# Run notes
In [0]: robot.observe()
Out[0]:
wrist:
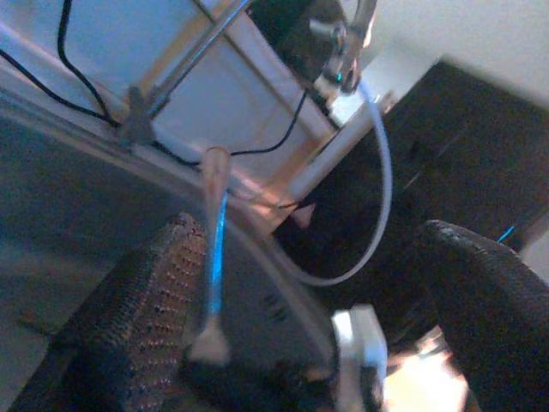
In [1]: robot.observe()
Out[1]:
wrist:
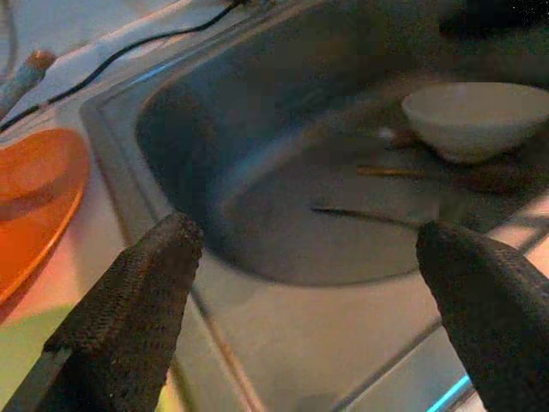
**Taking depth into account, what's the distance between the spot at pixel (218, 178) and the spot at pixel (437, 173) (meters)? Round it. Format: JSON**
{"estimate_m": 0.28}

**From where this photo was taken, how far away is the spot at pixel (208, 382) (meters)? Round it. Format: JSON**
{"estimate_m": 0.14}

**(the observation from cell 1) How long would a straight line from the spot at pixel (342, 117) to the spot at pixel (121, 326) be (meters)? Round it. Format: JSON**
{"estimate_m": 0.51}

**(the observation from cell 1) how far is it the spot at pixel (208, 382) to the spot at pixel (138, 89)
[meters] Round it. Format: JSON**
{"estimate_m": 0.33}

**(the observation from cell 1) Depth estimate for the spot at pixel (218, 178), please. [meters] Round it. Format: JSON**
{"estimate_m": 0.45}

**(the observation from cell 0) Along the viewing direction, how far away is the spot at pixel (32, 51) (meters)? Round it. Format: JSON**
{"estimate_m": 0.37}

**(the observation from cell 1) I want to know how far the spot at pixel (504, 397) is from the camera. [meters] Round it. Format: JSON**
{"estimate_m": 0.07}

